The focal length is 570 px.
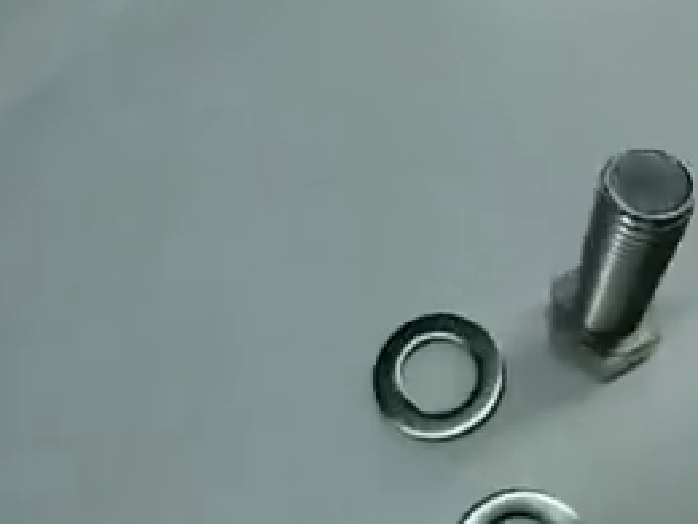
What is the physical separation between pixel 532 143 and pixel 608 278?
8.5 cm

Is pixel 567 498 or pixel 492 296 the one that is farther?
pixel 492 296

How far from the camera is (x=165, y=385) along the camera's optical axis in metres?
0.18

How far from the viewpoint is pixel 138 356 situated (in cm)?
18.6

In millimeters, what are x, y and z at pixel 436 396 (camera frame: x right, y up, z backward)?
(24, -37, -151)

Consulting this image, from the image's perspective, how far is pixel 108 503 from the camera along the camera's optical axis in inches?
6.43

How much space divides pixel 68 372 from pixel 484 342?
15.2 centimetres

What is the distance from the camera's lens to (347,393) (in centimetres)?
15.9

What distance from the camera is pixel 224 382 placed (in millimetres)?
172

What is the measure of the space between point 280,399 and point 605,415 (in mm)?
93

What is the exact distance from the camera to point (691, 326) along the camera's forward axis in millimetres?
141

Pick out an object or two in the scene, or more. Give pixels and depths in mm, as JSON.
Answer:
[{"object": "white worktop", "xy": [183, 124], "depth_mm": 239}, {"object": "threaded stud", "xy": [629, 248], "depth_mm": 105}]

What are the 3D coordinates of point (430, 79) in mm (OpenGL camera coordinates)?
(28, 72, -215)

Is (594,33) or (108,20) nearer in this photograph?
(594,33)

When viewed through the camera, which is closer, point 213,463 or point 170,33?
point 213,463

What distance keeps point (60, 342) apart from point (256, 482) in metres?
0.10

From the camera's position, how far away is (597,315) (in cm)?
13.1

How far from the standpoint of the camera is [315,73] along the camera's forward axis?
23.3 centimetres
